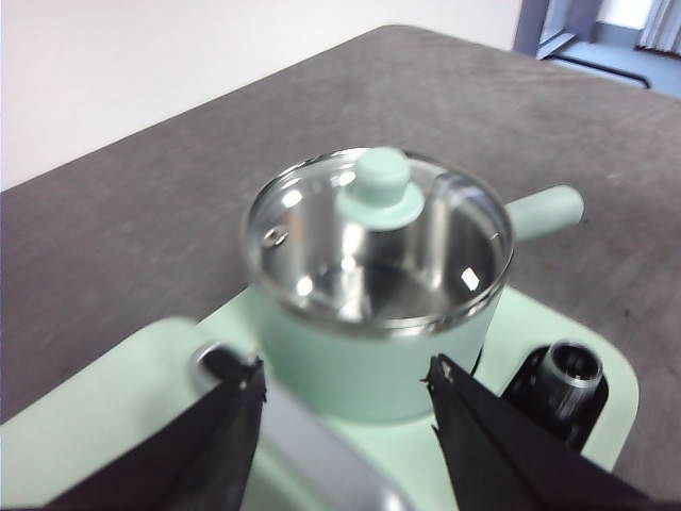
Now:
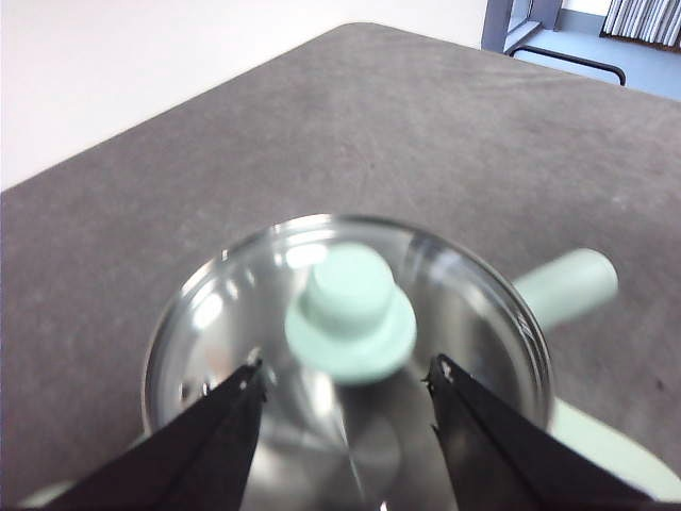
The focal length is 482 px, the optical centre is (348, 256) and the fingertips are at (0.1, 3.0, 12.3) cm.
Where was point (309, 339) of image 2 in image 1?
[352, 207]
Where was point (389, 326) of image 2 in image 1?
[405, 201]
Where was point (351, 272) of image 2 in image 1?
[382, 160]
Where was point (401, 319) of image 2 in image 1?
[414, 199]
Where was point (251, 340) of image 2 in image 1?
[315, 231]
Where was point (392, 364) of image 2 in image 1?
[405, 223]
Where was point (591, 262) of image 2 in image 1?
[564, 193]
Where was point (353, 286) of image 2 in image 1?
[383, 167]
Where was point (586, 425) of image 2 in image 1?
[554, 317]
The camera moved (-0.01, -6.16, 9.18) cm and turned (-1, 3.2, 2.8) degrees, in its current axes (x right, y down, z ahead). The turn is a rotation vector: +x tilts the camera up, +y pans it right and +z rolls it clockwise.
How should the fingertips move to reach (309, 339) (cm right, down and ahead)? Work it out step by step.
Same point in image 1: (352, 207)
Lens distortion: small
With the camera's turn undone = (352, 207) rotated by (1, -3.2, -2.8) degrees = (322, 199)
Parallax in y = 199 - 339 = -140 px
Pixels from centre = 199 - 256 = -57 px
Depth = (focal length * move down - pixels from centre * move ahead) / parallax = (482 * (-6.16) - (-57) * 9.18) / (-140) = (-2969.12 - (-523.26)) / (-140) = -2445.86 / (-140) = 17.5 cm
Right of the camera = (x - centre x) * depth / focal length = (309 - 348) * 17.5 / 482 = -1.4 cm
Down from the camera = (y - centre y) * depth / focal length = (339 - 256) * 17.5 / 482 = 3.0 cm
From the fingertips = (right, down, depth) - fingertips = (-1.4, 3.0, 17.5) - (0.1, 3.0, 12.3) = (-1.5, 0.0, 5.2) cm
Between the fingers? no
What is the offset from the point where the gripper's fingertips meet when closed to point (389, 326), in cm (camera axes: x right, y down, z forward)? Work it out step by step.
Same point in image 1: (405, 201)
Lens distortion: small
With the camera's turn undone = (405, 201) rotated by (1, -3.2, -2.8) degrees = (375, 191)
Parallax in y = 191 - 326 = -135 px
Pixels from centre = 191 - 256 = -65 px
Depth = (focal length * move down - pixels from centre * move ahead) / parallax = (482 * (-6.16) - (-65) * 9.18) / (-135) = (-2969.12 - (-596.7)) / (-135) = -2372.42 / (-135) = 17.6 cm
Right of the camera = (x - centre x) * depth / focal length = (389 - 348) * 17.6 / 482 = 1.5 cm
Down from the camera = (y - centre y) * depth / focal length = (326 - 256) * 17.6 / 482 = 2.6 cm
From the fingertips = (right, down, depth) - fingertips = (1.5, 2.6, 17.6) - (0.1, 3.0, 12.3) = (1.4, -0.4, 5.3) cm
Between the fingers? no
